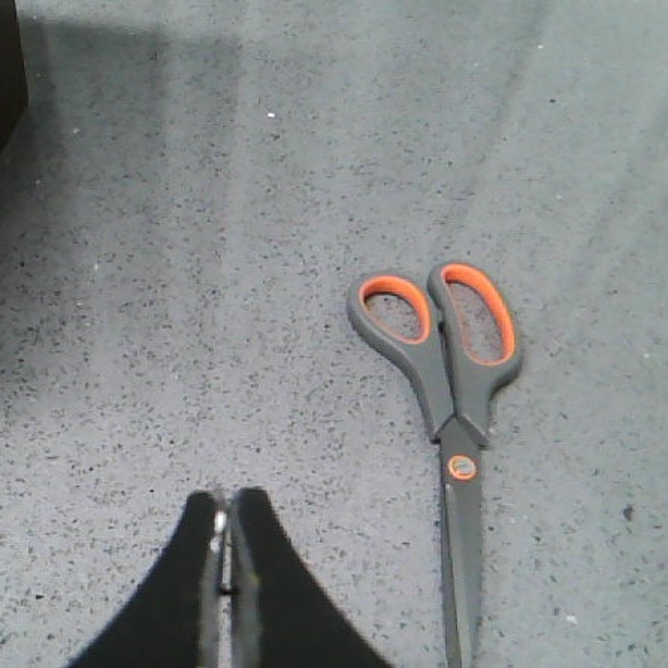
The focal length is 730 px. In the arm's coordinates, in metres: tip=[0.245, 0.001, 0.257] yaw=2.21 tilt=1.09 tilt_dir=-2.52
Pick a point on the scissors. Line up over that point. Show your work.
Scissors: pixel (455, 381)
Going straight down, the gripper lands: below the picture
Error right in the picture ≈ 0.101 m
Error up in the picture ≈ 0.143 m
Picture right, in the arm's axes = (cos(yaw), sin(yaw)) = (cos(2.21), sin(2.21)) = (-0.597, 0.803)
Picture up, in the arm's axes = (-sin(yaw), cos(yaw)) = (-0.803, -0.597)
Move = error right × picture right + error up × picture up = 0.101 × (-0.597, 0.803) + 0.143 × (-0.803, -0.597) = (-0.175, -0.004) m
Goal = tip + move = (0.245, 0.001) + (-0.175, -0.004) = (0.070, -0.003) m
Distance to move = √((-0.175)² + (-0.004)²) = 0.175 m
Lined up before moving (within 0.02 m)? 0.175 ≥ 0.02, so no
